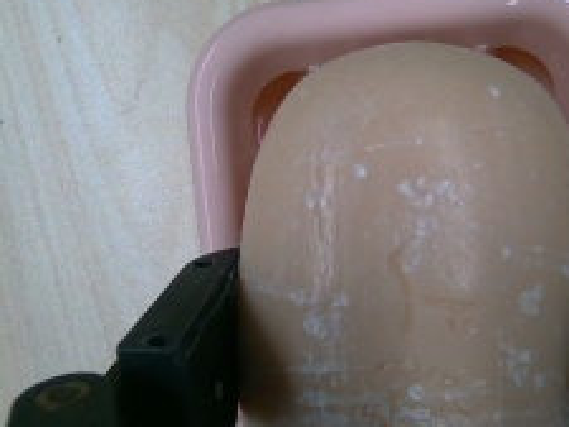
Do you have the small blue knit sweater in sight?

no

